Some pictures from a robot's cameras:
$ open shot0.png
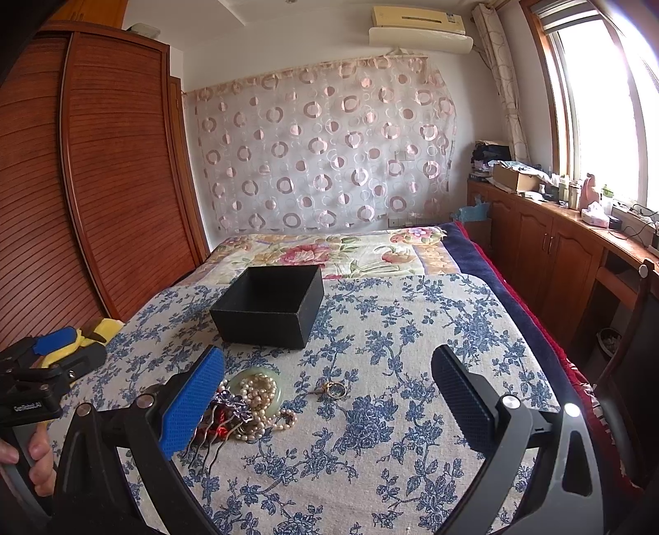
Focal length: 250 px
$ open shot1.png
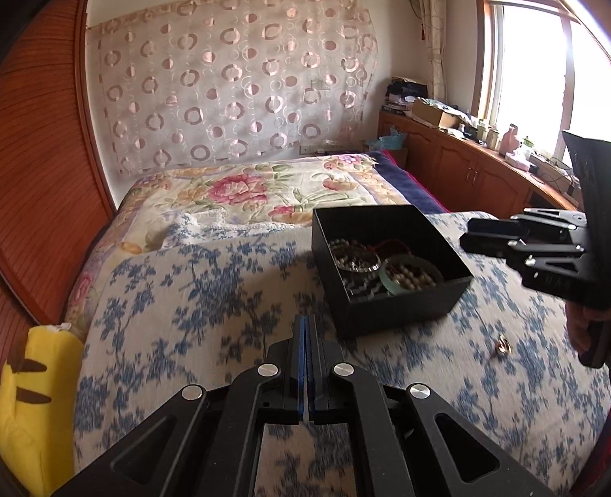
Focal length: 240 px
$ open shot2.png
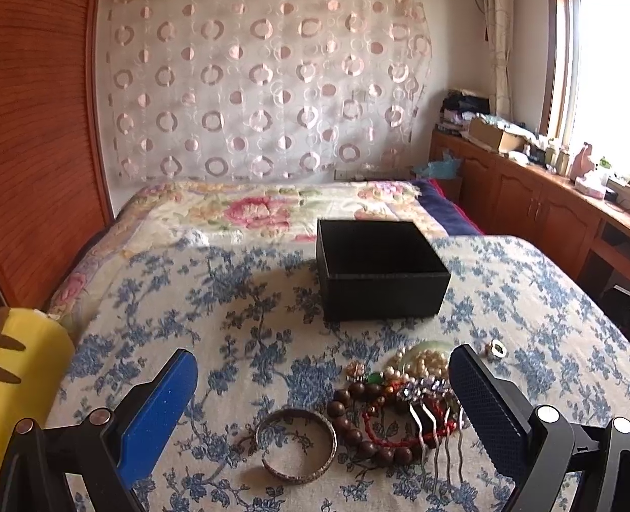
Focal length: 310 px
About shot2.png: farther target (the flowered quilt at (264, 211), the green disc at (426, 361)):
flowered quilt
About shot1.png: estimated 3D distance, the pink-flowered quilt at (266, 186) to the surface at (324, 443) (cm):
104
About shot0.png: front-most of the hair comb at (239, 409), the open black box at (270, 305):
hair comb
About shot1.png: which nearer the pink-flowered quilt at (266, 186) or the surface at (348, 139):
pink-flowered quilt at (266, 186)
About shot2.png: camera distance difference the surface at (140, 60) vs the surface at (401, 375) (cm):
129
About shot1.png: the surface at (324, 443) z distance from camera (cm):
13
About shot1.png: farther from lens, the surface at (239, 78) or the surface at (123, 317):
surface at (239, 78)
